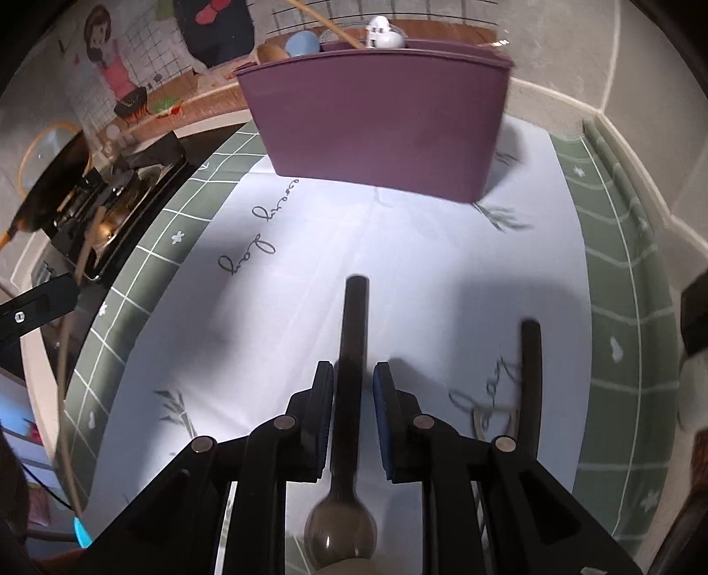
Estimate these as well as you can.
(1) Depth comparison between the white cloth near (398,247) and the dark spoon near (351,335): which is farther?
Solution: white cloth
(2) Depth comparison between the surface at (192,327) and the surface at (453,374): which is farther?
Solution: surface at (192,327)
(3) Depth comparison between the surface at (243,222) and the surface at (261,88): which is farther?
Solution: surface at (243,222)
(4) Depth comparison between the surface at (391,92) and the surface at (286,425): which is farther?
Solution: surface at (391,92)
(5) What's the camera's distance to the surface at (351,510) in cm? Just the number.
Solution: 9.8
(6) Give the 3D distance separating the surface at (192,327) and the dark spoon near (351,335). Measure in cm. Just the number.
Solution: 10.9
